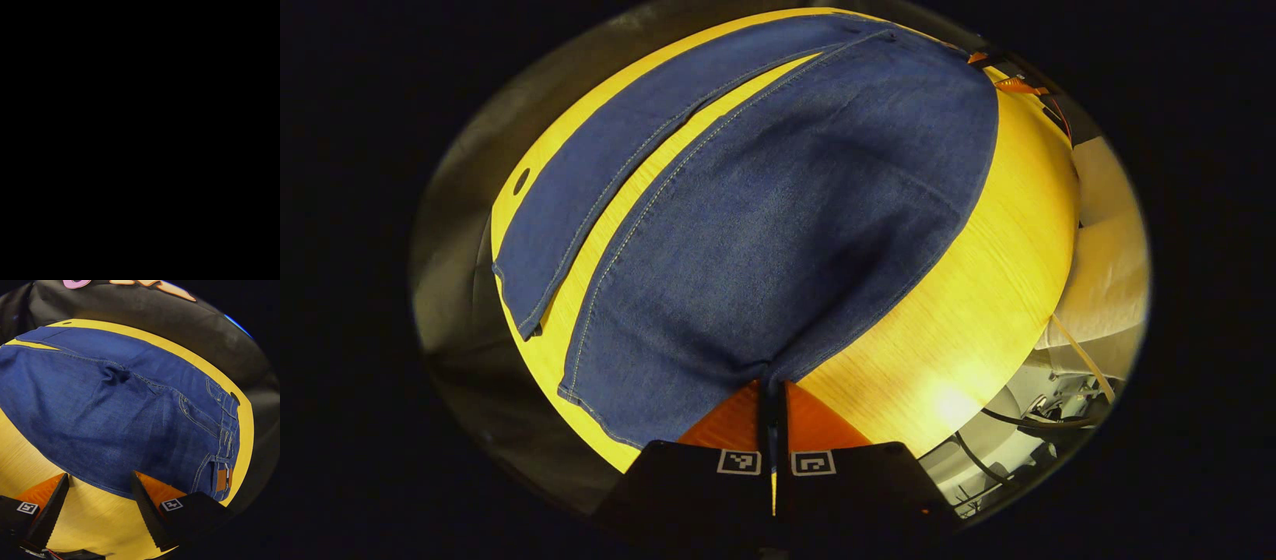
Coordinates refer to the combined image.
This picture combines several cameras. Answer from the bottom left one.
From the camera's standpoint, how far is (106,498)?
0.12 meters

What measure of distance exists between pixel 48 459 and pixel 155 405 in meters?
0.18

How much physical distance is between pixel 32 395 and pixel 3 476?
0.557 feet

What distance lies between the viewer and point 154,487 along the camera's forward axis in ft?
0.35

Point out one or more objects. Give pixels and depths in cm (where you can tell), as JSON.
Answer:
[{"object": "waist", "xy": [224, 435]}, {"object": "jeans", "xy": [102, 411], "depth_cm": 16.7}]

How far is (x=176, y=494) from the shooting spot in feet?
0.30

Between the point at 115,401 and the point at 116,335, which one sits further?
the point at 116,335

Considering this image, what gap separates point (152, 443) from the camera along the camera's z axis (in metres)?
0.16

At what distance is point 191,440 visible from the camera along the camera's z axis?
17.5 cm

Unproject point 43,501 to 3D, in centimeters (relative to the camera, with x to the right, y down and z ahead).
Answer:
(-6.6, 7.4, 5.4)

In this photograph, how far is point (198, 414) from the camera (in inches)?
7.89

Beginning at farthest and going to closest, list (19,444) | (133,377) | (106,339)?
(106,339), (133,377), (19,444)

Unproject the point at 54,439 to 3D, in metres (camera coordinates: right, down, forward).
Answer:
(-0.111, 0.030, 0.132)

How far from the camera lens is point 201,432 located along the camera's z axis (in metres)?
0.18

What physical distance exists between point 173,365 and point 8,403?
0.36m

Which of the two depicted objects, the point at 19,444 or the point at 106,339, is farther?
the point at 106,339

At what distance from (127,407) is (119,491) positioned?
0.424 ft

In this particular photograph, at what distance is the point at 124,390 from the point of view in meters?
0.19
